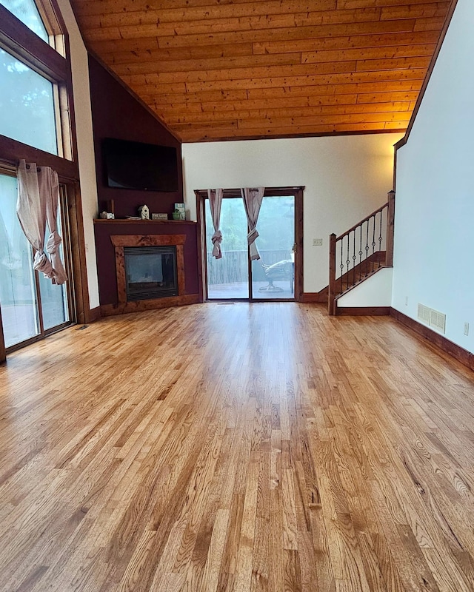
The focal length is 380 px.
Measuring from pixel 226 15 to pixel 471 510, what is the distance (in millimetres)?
5929

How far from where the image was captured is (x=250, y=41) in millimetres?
5480

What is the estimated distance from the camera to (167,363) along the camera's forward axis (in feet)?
13.0

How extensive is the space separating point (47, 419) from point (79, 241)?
11.6 feet

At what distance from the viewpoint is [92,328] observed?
18.4 feet

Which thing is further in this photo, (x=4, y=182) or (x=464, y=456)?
(x=4, y=182)

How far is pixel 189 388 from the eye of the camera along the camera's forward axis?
325 centimetres

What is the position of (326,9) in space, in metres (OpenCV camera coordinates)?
(1.17, -3.71, 4.99)

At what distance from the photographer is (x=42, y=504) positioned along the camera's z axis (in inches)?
72.3

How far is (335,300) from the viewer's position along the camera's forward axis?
243 inches

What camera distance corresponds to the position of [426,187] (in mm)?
4582

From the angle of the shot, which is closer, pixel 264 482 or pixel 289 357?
pixel 264 482

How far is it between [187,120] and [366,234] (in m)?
3.94

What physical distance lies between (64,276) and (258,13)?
4273 mm

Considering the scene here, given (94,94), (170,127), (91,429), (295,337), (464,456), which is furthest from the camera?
(170,127)

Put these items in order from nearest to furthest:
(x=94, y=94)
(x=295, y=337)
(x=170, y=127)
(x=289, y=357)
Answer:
1. (x=289, y=357)
2. (x=295, y=337)
3. (x=94, y=94)
4. (x=170, y=127)

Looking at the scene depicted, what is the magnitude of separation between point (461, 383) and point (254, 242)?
501cm

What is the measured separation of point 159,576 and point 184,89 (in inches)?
263

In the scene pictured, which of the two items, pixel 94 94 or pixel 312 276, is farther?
pixel 312 276

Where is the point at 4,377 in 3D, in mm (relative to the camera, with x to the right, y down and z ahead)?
(-2183, 769, 3619)

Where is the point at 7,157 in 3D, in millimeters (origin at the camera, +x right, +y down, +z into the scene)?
(-2489, -1508, 4180)

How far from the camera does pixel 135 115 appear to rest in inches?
264

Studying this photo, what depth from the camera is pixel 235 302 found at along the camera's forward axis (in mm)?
7875
